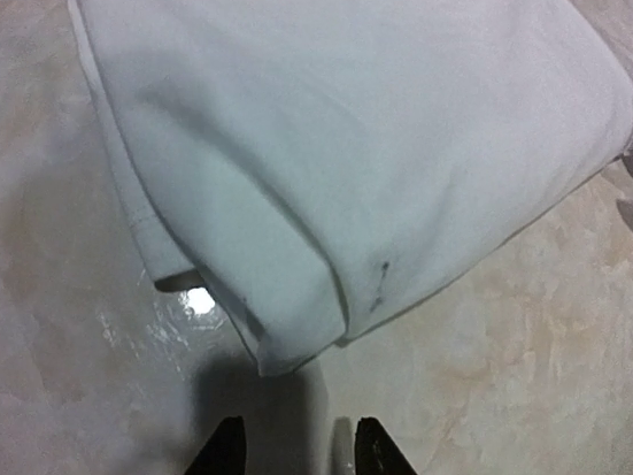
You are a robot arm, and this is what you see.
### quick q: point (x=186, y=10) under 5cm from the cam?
no

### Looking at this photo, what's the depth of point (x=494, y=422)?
13cm

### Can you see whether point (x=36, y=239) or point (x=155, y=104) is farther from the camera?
point (x=36, y=239)

